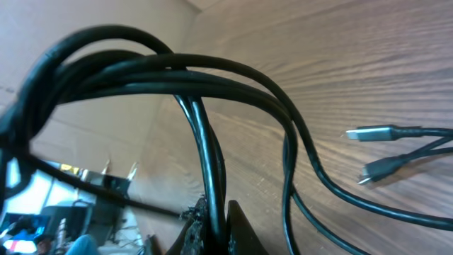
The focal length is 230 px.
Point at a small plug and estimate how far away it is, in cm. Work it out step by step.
Position in the image: (381, 168)
Opposite edges: (379, 160), (384, 177)
Apparent span = sqrt((384 - 379)^2 + (177 - 160)^2) = 18 px
Real span: about 1.7 cm
Depth = focal length * real span / apparent span = 230 * 1.7 / 18 = 21.7 cm
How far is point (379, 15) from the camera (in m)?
0.293
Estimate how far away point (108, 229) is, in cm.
345.4
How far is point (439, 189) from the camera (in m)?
0.197
